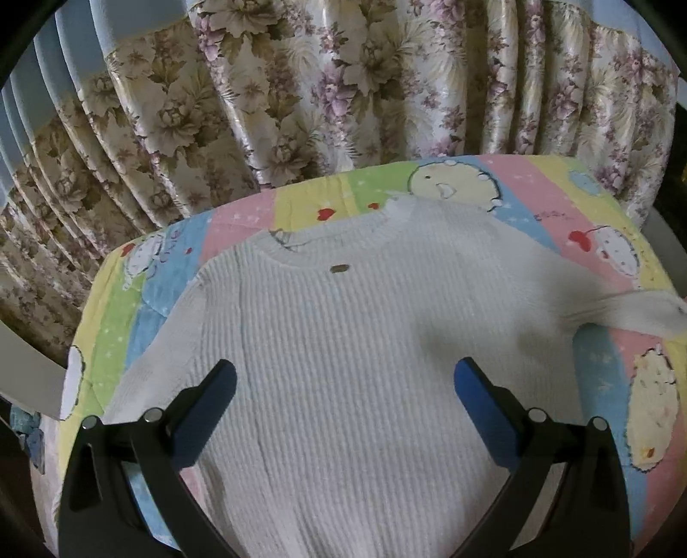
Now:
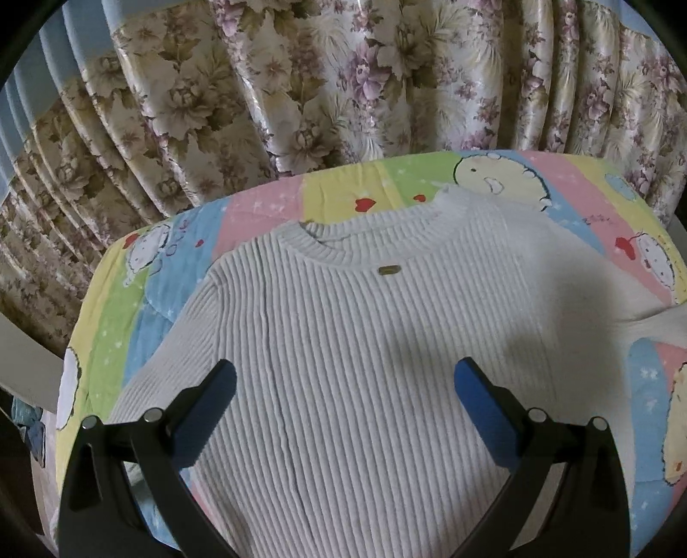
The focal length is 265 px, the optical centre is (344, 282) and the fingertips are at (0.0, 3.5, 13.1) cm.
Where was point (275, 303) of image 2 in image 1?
[248, 299]
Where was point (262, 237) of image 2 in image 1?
[240, 245]
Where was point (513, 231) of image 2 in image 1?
[454, 231]
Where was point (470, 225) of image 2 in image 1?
[413, 228]
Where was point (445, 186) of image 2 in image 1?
[396, 195]
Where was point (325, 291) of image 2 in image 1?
[288, 288]
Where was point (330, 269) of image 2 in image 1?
[292, 270]
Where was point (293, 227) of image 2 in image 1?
[264, 235]
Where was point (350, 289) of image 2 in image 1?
[307, 285]
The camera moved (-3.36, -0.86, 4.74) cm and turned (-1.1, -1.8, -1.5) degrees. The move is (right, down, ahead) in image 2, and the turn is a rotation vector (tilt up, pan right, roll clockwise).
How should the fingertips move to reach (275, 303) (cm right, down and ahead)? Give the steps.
Match in image 1: (248, 299)
Lens distortion: too large to triangulate
Depth by eye ≈ 21.8 cm
Right of the camera = (x − centre x) × depth ÷ focal length = (275 − 344) × 21.8 ÷ 265 = -5.7 cm
Down from the camera = (y − centre y) × depth ÷ focal length = (303 − 282) × 21.8 ÷ 265 = 1.7 cm
Offset = (right, down, depth) − fingertips = (-5.7, 1.7, 21.8) − (0.0, 3.5, 13.1) = (-5.7, -1.8, 8.7) cm
Between the fingers? no
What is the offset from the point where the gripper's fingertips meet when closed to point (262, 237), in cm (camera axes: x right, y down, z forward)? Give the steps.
Match in image 1: (240, 245)
Lens distortion: too large to triangulate
Depth by eye ≈ 26.3 cm
Right of the camera ≈ -8.4 cm
Down from the camera ≈ -4.7 cm
Offset = (right, down, depth) − fingertips = (-8.4, -4.7, 26.3) − (0.0, 3.5, 13.1) = (-8.4, -8.2, 13.2) cm
Between the fingers? no
